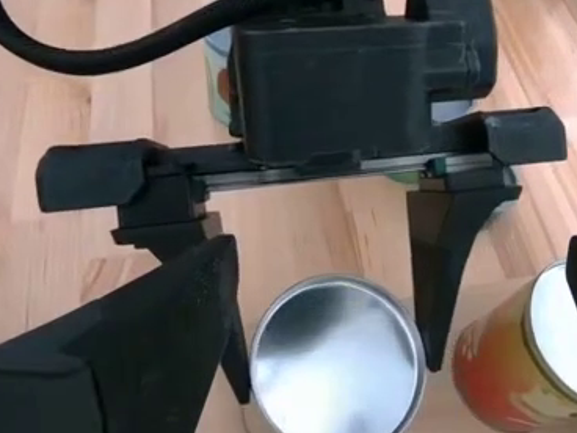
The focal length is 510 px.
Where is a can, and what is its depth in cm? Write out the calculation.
Position in the image: (337, 344)
Opposite edges: (251, 360), (424, 360)
Apparent size = 424 − 251 = 173 px
Actual size ≈ 6.9 cm
Distance = focal length × actual size ÷ apparent size = 510 × 6.9 ÷ 173 = 20.3 cm
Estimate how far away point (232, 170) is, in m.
0.18
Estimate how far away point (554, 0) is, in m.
0.60
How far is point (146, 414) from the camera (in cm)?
6.9
